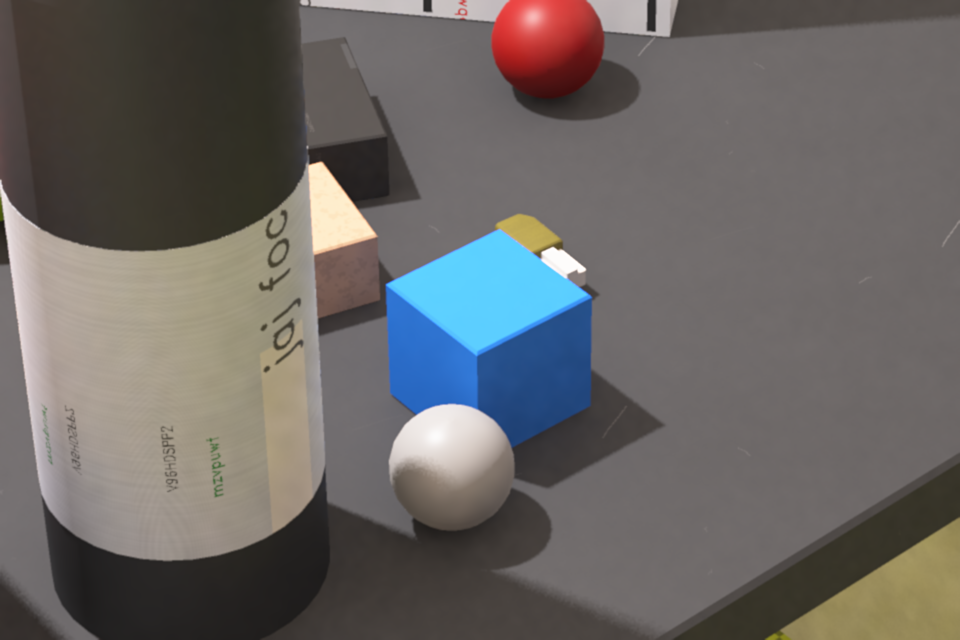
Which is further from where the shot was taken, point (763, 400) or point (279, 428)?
point (763, 400)

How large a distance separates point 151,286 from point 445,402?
0.18 metres

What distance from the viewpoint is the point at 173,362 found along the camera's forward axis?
2.890 ft

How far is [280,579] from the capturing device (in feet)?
3.12

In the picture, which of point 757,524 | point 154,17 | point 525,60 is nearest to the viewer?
point 154,17

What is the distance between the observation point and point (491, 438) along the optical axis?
3.206 feet

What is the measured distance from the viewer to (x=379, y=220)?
3.696 ft

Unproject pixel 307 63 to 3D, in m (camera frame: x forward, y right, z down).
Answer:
(1.157, -0.064, -0.095)

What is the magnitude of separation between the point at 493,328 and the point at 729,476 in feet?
0.30

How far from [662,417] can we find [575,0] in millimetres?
200

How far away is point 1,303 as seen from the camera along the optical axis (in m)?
1.09

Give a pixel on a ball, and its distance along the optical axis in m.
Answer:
(451,467), 0.969 m

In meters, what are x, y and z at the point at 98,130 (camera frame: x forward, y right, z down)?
(0.832, -0.102, -0.051)

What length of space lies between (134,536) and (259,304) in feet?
0.29

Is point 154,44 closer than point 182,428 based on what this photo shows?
Yes

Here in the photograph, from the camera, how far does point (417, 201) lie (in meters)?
1.14

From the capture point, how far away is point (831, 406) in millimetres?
1042

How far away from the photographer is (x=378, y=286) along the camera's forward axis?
3.559ft
